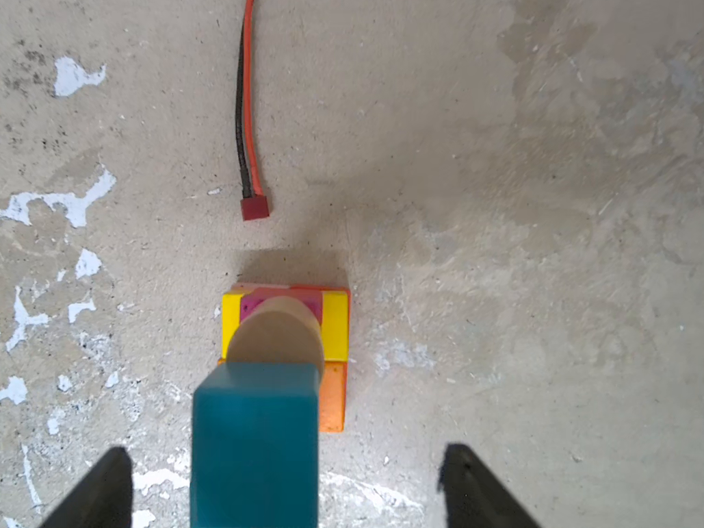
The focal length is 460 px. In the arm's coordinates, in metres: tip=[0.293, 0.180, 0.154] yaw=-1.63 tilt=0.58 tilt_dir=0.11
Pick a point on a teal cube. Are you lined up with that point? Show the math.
Teal cube: pixel (254, 443)
Going straight down, the gripper lands at: (284, 455)
Gap right in the picture ≈ -0.006 m
Gap up in the picture ≈ 0.003 m
Picture right, in the arm's axes = (cos(yaw), sin(yaw)) = (cos(-1.63), sin(-1.63)) = (-0.059, -0.998)
Picture up, in the arm's axes = (-sin(yaw), cos(yaw)) = (0.998, -0.059)
Move = gap right × picture right + gap up × picture up = -0.006 × (-0.059, -0.998) + 0.003 × (0.998, -0.059) = (0.003, 0.006) m
Target = tip + move = (0.293, 0.180) + (0.003, 0.006) = (0.296, 0.186) m
Length of the move = √(0.003² + 0.006²) = 0.007 m
Lined up (within 0.02 m)? 0.007 < 0.02, so yes
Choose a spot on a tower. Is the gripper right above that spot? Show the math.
Tower: pixel (332, 322)
Going straight down, the gripper lands at: (284, 455)
Gap right in the picture ≈ 0.012 m
Gap up in the picture ≈ 0.015 m
Picture right, in the arm's axes = (cos(yaw), sin(yaw)) = (cos(-1.63), sin(-1.63)) = (-0.059, -0.998)
Picture up, in the arm's axes = (-sin(yaw), cos(yaw)) = (0.998, -0.059)
Move = gap right × picture right + gap up × picture up = 0.012 × (-0.059, -0.998) + 0.015 × (0.998, -0.059) = (0.014, -0.013) m
Target = tip + move = (0.293, 0.180) + (0.014, -0.013) = (0.307, 0.167) m
Length of the move = √(0.014² + (-0.013)²) = 0.019 m
Lined up (within 0.02 m)? 0.019 < 0.02, so yes
